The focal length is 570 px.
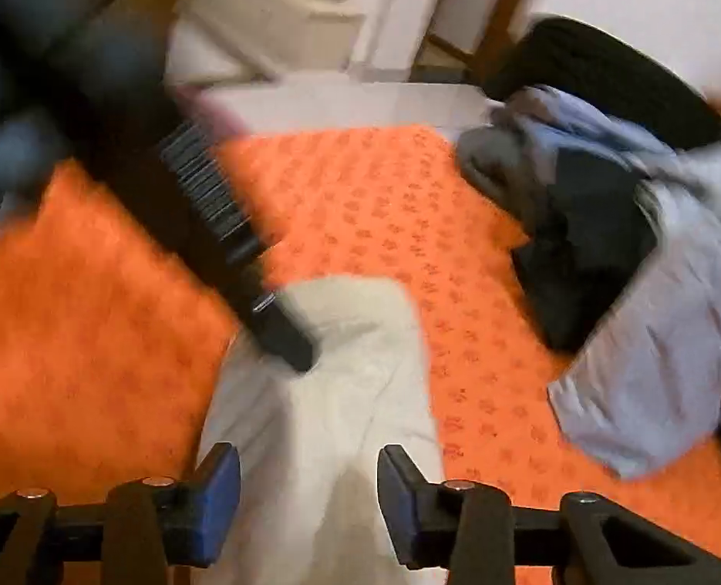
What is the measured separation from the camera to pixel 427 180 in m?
0.481

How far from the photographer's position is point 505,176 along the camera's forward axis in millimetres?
476

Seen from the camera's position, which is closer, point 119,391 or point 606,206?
point 119,391

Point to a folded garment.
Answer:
[325,388]

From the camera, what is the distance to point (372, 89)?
272.4 cm

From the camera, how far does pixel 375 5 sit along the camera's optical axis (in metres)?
2.559

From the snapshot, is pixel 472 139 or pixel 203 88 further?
pixel 203 88

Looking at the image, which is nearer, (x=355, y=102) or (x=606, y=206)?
(x=606, y=206)

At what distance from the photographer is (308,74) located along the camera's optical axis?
103.72 inches

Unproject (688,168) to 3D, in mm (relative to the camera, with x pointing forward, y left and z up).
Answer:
(380, -252, 97)

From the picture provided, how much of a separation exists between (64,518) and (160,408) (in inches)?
6.83

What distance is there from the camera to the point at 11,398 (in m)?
0.221

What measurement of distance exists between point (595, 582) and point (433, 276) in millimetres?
326

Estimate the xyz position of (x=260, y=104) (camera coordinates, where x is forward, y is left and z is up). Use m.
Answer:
(2.243, 0.400, 0.775)

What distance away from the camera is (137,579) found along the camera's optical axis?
0.203 ft

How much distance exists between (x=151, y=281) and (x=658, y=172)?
0.371 meters

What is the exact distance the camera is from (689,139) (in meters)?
0.462

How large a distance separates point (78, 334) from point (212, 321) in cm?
7.1
